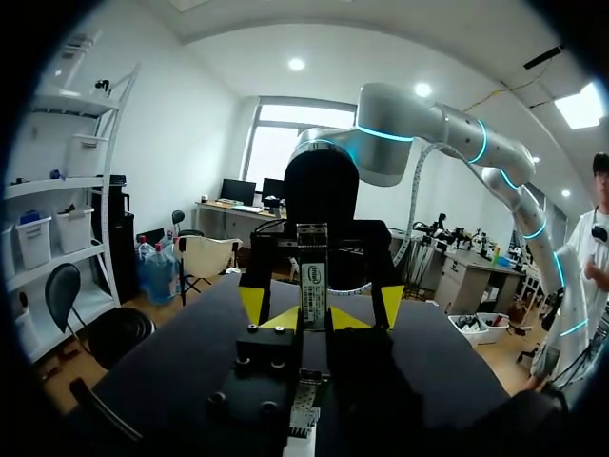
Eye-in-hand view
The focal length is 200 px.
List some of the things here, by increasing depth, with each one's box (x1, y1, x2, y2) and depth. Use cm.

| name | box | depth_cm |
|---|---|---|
| beige chair | [173, 235, 243, 306] | 118.8 |
| gray cabinet | [434, 258, 490, 315] | 141.0 |
| wooden desk | [195, 201, 285, 221] | 235.7 |
| black computer monitor | [262, 178, 284, 199] | 273.7 |
| black computer monitor | [220, 179, 256, 206] | 293.9 |

